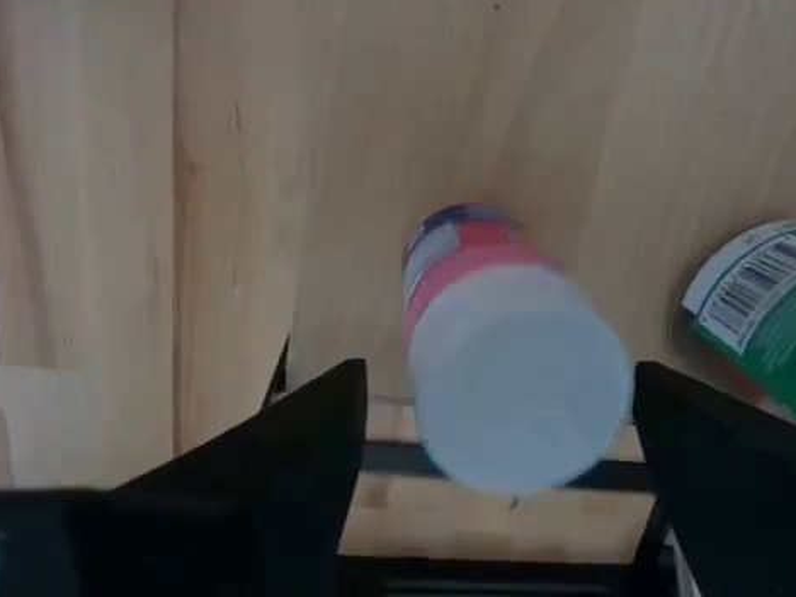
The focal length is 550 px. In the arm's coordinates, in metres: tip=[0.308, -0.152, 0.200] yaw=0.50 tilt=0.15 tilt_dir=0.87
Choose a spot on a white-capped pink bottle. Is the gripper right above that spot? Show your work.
White-capped pink bottle: at (499, 363)
Spot straight below the gripper: (510, 392)
Offset right in the picture ≈ -0.004 m
Offset up in the picture ≈ 0.013 m
Picture right, in the arm's axes = (cos(yaw), sin(yaw)) = (cos(0.50), sin(0.50)) = (0.878, 0.479)
Picture up, in the arm's axes = (-sin(yaw), cos(yaw)) = (-0.479, 0.878)
Move = offset right × picture right + offset up × picture up = -0.004 × (0.878, 0.479) + 0.013 × (-0.479, 0.878) = (-0.010, 0.009) m
New position = tip + move = (0.308, -0.152) + (-0.010, 0.009) = (0.298, -0.143) m
Distance to move = √((-0.010)² + 0.009²) = 0.013 m
Lined up (within 0.02 m)? 0.013 < 0.02, so yes
